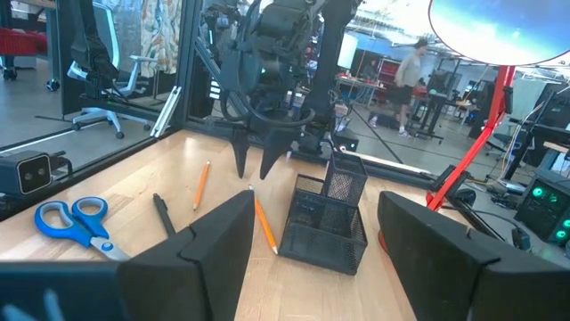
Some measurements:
[INFO] TCP to the organizer at pixel (x=323, y=241) along tool axis: 224 millimeters
[INFO] L/R of the black pen at pixel (x=158, y=201) w.r.t. gripper: Left
[INFO] lateral move to align with the blue-handled scissors at pixel (x=84, y=230): Left by 249 millimeters
[INFO] fingers to the black pen at pixel (x=158, y=201) forward along the approach axis: 284 millimeters
[INFO] wrist-cam gripper alignment to the organizer at pixel (x=323, y=241): Right by 42 millimeters, down by 181 millimeters
